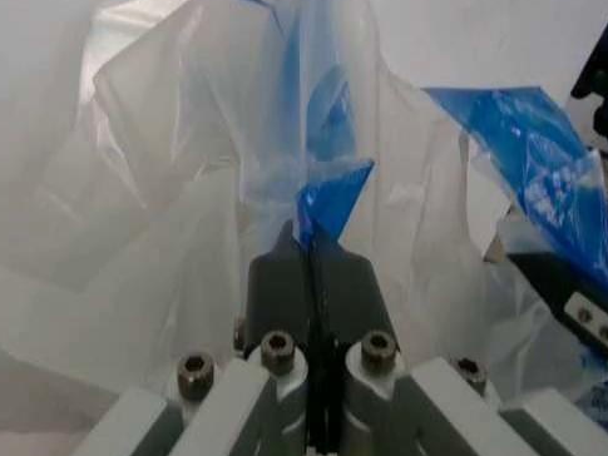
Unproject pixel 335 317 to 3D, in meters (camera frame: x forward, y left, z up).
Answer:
(0.096, -0.007, -0.016)

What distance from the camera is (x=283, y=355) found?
84mm

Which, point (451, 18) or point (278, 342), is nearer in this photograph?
point (278, 342)

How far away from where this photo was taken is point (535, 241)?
0.241m

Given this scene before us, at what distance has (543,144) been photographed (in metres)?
0.238

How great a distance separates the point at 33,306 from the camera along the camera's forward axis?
38.5 centimetres

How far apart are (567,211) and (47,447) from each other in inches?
23.05

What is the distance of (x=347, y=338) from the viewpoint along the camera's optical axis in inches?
3.59

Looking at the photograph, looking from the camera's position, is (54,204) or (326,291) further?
(54,204)

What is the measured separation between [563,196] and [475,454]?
20.9 cm

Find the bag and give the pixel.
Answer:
(325, 198)

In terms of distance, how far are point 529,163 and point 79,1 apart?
329 millimetres

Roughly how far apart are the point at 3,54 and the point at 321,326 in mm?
338

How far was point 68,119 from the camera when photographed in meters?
0.342

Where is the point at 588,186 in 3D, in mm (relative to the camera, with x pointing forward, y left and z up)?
(233, -152, 17)

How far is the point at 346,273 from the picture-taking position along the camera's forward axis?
11.1 centimetres

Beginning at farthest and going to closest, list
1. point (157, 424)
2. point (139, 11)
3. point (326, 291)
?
point (139, 11)
point (326, 291)
point (157, 424)

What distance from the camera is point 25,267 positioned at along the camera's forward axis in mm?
375
